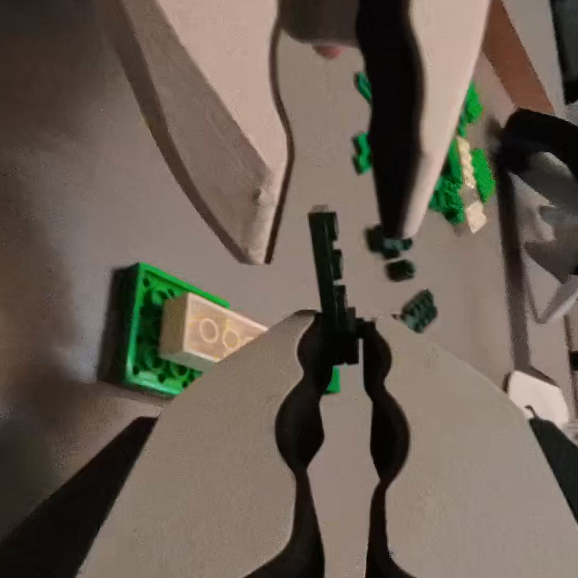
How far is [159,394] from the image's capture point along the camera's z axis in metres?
0.151

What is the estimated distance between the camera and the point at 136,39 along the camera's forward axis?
95mm

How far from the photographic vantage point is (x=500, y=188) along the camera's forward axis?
47.4cm

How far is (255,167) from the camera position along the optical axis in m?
0.102

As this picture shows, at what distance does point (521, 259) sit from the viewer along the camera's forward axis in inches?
18.95

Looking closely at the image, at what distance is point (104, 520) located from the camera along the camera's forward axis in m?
0.075
